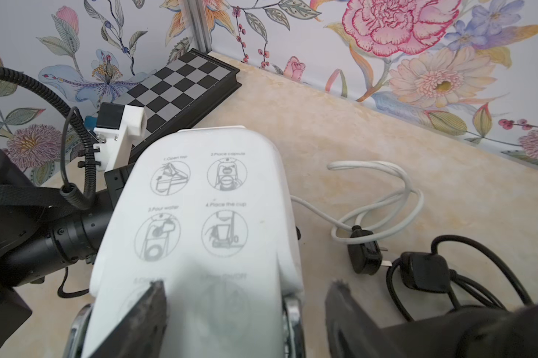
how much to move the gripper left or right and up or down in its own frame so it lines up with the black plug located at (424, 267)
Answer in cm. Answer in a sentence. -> The sideways and vertical offset from the gripper's axis to the black plug located at (424, 267) is 20.2cm right and 14.1cm down.
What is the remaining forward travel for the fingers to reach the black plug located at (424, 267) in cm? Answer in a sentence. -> Measured along the approach axis, the fingertips are short of the black plug located at (424, 267) by 13.8cm.
